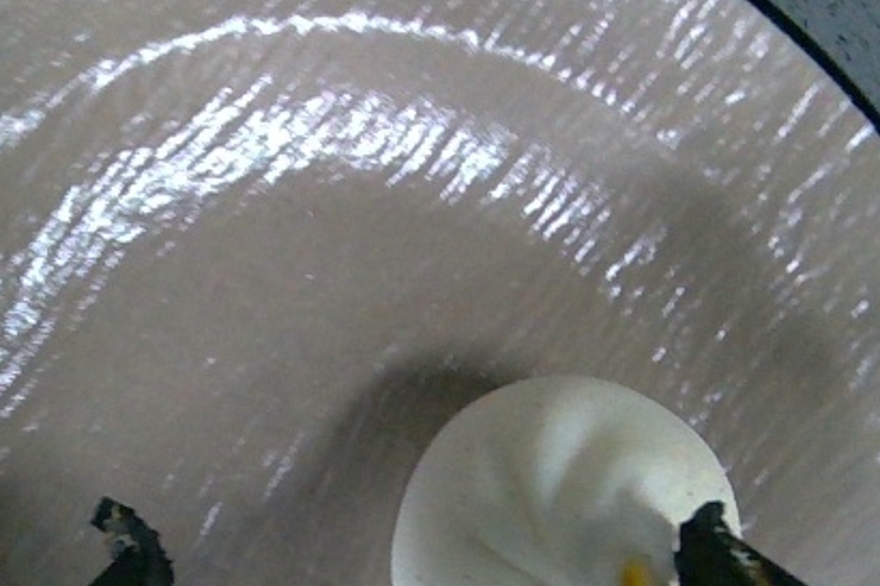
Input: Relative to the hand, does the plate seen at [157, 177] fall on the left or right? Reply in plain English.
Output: Hmm, left.
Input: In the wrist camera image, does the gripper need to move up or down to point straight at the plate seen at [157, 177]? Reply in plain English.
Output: Looks like up.
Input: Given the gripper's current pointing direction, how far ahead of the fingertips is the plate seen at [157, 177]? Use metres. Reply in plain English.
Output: Roughly 0.039 m.
